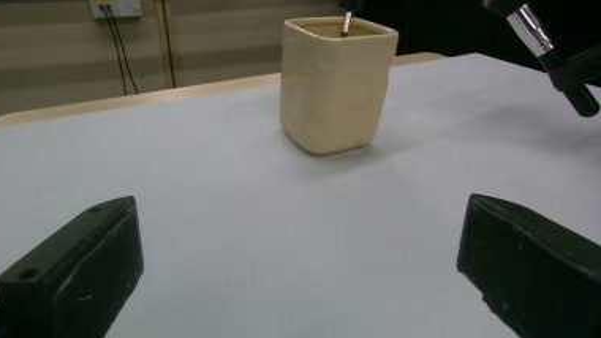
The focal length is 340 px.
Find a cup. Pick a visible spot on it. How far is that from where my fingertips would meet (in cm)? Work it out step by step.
Where the fingertips would meet: at (295, 209), depth ≈ 11.4 cm
Cup: at (336, 65), depth ≈ 27.3 cm
Ahead = object depth - fingertip depth = 27.3 - 11.4 = 15.9 cm
Right of the fingertips ≈ 4.6 cm
Down from the fingertips ≈ -10.4 cm
Straight-line distance = √(ahead² + right² + down²) = √(15.9² + 4.6² + (-10.4)²) = 19.5 cm
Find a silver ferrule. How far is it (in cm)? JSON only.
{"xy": [525, 22], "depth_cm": 34.1}
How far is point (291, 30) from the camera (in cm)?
29.4
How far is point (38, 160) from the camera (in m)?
0.315
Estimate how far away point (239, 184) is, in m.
0.293
